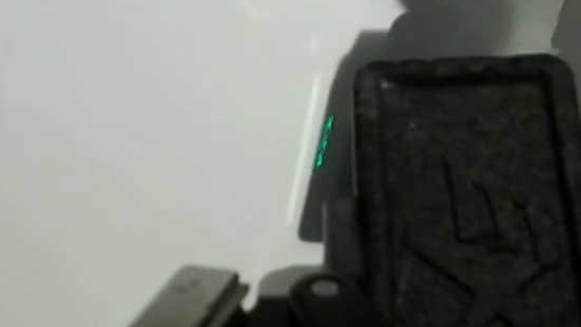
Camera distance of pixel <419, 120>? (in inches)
6.6
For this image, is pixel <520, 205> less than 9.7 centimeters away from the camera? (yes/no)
No
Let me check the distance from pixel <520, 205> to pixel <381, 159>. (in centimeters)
3.0
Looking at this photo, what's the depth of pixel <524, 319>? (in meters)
0.144
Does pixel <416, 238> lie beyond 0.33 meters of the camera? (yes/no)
No
